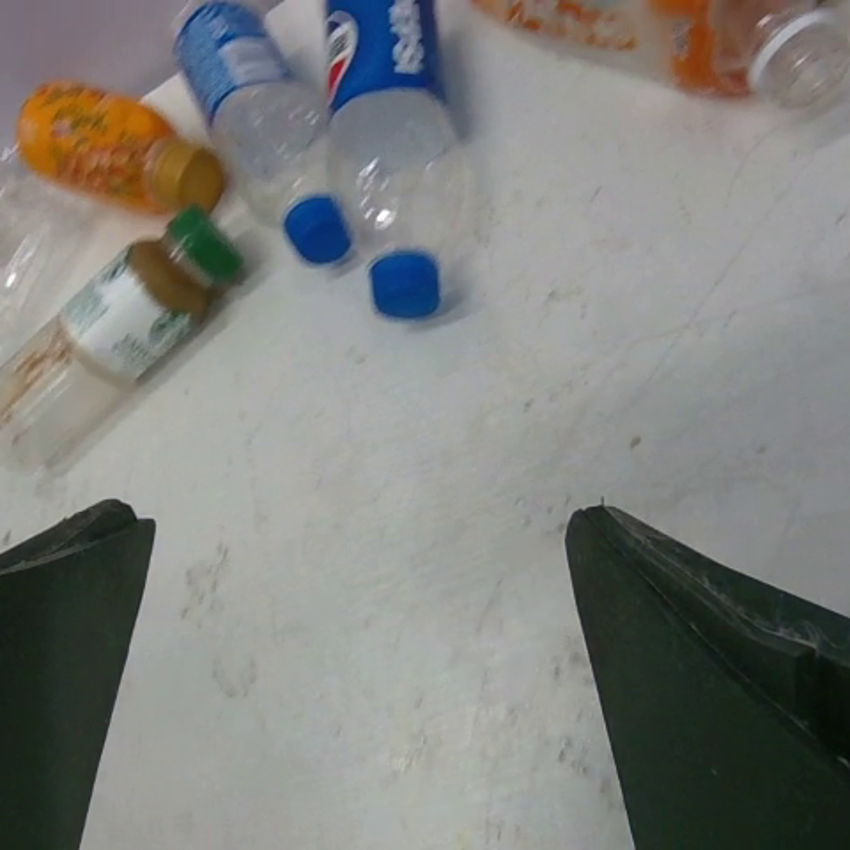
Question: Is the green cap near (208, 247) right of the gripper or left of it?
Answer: left

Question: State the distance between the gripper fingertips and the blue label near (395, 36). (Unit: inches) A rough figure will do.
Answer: 11

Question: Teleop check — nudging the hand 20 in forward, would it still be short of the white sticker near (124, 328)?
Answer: Nope

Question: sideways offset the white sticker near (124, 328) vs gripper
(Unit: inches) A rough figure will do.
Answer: left: 5

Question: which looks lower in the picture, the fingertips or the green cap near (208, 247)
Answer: The fingertips

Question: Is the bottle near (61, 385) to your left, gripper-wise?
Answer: Yep

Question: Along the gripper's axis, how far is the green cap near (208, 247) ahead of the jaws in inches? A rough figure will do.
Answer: 9

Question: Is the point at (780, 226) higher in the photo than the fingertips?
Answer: Yep

